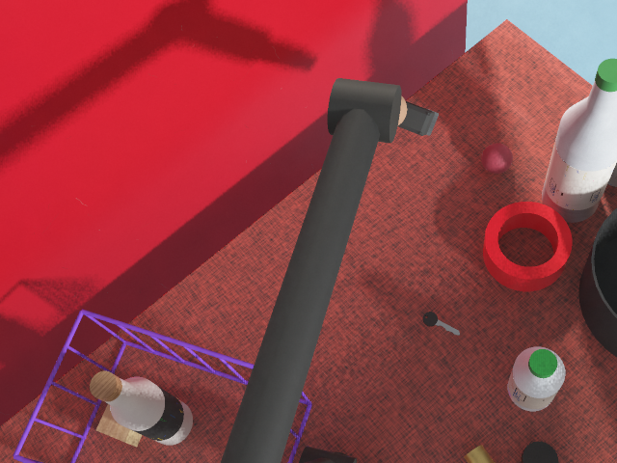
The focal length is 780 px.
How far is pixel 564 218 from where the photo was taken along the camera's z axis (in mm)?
1055

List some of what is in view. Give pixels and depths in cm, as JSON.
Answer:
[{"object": "bottle", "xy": [144, 407], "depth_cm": 89.0}, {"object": "ball", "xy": [496, 158], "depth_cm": 107.4}, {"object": "key", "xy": [435, 321], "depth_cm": 103.4}]

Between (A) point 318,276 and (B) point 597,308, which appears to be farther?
(B) point 597,308

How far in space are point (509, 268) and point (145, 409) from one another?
485 mm

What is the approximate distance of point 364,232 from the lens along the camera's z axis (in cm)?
110.4

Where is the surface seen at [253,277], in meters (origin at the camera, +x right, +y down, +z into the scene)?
(-0.079, 0.065, 1.104)

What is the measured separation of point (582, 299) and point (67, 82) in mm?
676

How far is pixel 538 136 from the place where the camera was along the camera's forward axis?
3.680 ft

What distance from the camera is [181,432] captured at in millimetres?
1006

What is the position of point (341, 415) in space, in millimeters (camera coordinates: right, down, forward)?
(43, 238, 1008)

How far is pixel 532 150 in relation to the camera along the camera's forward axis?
1.114 metres

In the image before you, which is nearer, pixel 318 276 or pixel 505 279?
pixel 318 276

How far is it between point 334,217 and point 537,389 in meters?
0.384

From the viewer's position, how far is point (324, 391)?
102.4cm

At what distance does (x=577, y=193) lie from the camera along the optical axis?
98.2cm

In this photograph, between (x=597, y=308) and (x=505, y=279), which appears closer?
(x=597, y=308)

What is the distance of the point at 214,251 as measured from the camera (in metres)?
1.334

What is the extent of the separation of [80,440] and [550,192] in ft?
2.324
